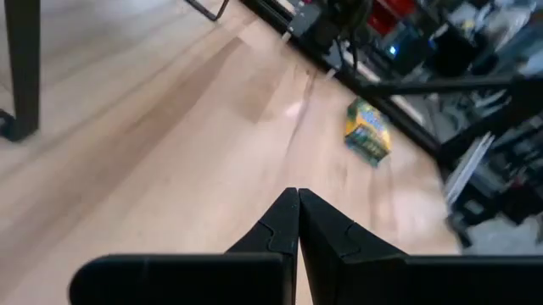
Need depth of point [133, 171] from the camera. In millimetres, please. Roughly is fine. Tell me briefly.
The distance from the camera to point [133, 171] is 208 mm.
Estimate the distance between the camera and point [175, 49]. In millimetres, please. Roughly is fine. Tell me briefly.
The camera depth at point [175, 49] is 315 mm.
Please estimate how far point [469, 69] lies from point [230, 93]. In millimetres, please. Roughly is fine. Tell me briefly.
Straight-line distance, point [469, 69] to point [230, 93]: 4036 mm.
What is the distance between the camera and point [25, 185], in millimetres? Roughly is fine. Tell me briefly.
Point [25, 185] appears at a camera distance of 165 mm.
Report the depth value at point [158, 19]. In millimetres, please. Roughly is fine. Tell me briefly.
Point [158, 19] sits 328 mm from the camera.
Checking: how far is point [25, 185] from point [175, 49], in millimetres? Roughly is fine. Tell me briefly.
The distance separating point [25, 185] and point [175, 49] is roughly 208 mm.
